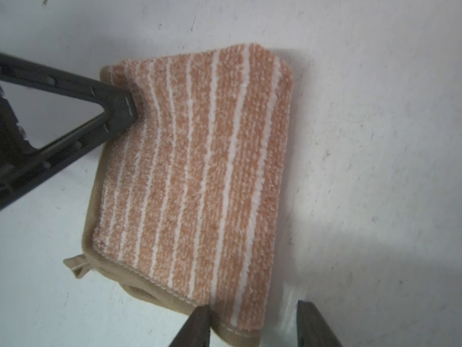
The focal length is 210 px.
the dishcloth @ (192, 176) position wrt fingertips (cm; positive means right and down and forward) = (-2.3, -4.6, +3.5)
